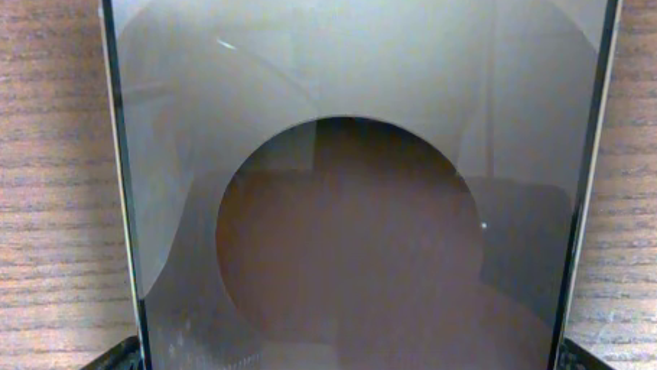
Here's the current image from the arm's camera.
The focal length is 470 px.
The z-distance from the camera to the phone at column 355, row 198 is 7.8 centimetres.
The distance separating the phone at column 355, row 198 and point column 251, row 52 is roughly 2.8 centimetres.
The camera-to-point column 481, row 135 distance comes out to 7.3 centimetres.
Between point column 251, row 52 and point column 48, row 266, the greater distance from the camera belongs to point column 48, row 266.
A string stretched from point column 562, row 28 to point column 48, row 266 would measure 10.1 centimetres.
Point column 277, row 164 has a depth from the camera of 7.7 centimetres.
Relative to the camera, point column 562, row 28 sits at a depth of 6.7 centimetres.
